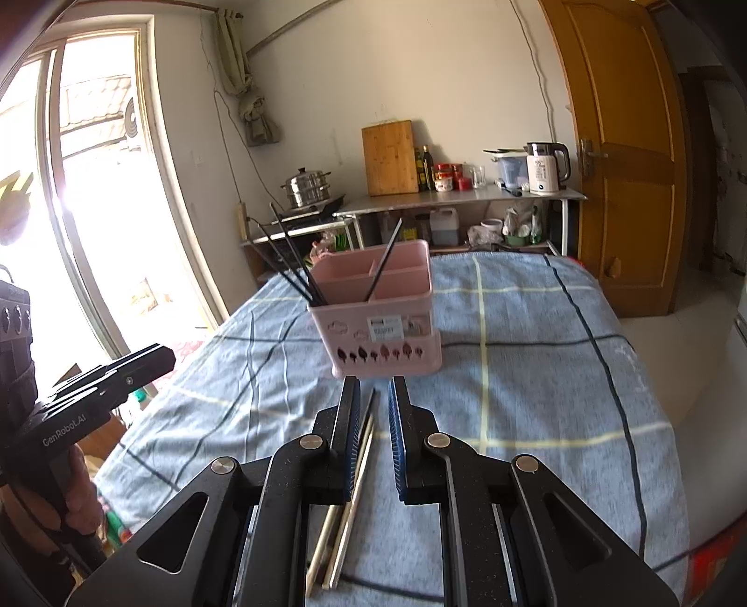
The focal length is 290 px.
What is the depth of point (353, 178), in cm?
166.3
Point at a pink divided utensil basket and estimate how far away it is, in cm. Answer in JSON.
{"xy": [387, 335], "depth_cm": 33.6}
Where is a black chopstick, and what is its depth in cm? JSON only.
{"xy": [379, 268], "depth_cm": 30.4}
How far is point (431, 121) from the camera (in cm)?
134.4
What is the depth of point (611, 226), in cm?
101.4
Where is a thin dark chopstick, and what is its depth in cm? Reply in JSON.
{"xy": [315, 289], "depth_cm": 35.2}
